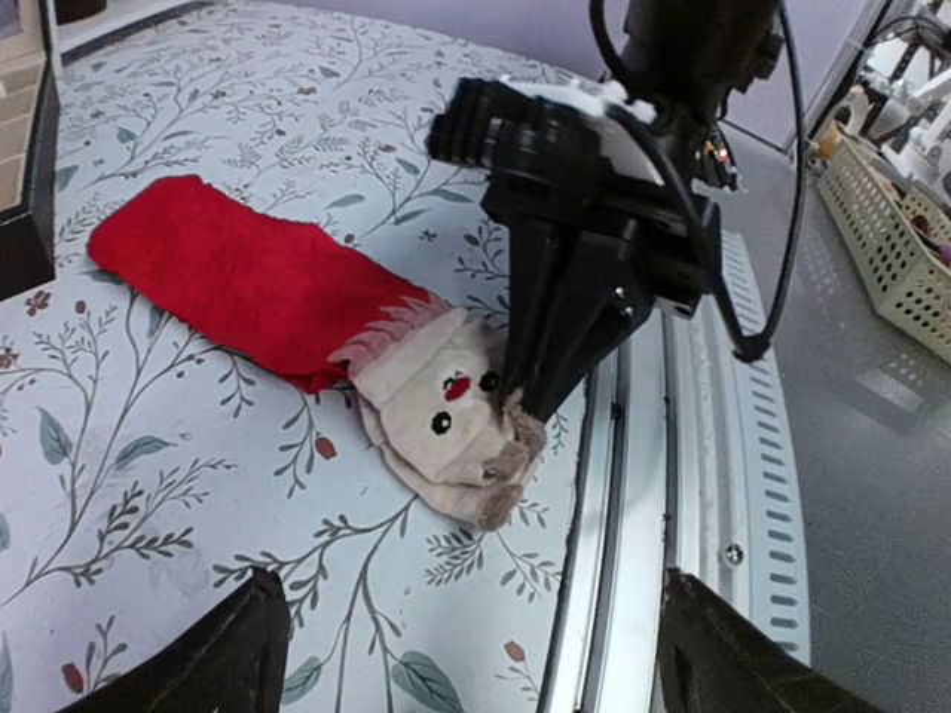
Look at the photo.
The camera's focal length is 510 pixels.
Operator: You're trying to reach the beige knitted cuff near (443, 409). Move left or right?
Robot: left
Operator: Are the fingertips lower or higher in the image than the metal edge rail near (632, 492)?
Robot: lower
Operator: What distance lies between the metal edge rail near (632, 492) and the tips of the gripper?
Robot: around 5.3 in
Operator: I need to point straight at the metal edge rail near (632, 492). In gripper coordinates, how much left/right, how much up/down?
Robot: 2.7 in to the right; 2.3 in down
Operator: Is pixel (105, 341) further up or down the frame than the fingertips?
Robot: up
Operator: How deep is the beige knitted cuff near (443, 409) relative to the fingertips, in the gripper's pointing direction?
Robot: around 4.2 in
